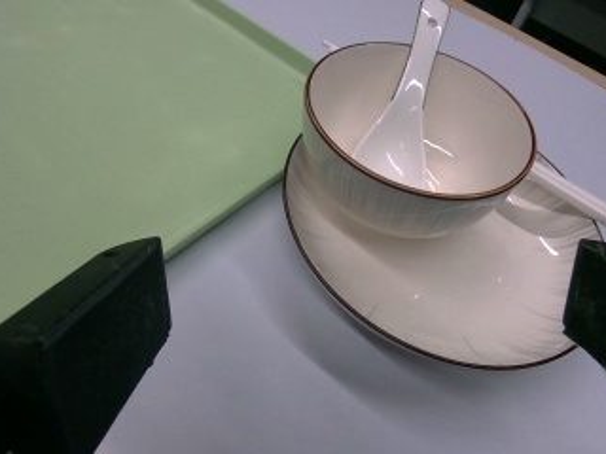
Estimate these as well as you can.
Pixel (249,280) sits 20.3 cm from the camera.
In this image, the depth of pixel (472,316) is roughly 20.3 cm.
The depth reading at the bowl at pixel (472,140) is 23.0 cm.
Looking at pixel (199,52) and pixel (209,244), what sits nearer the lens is pixel (209,244).
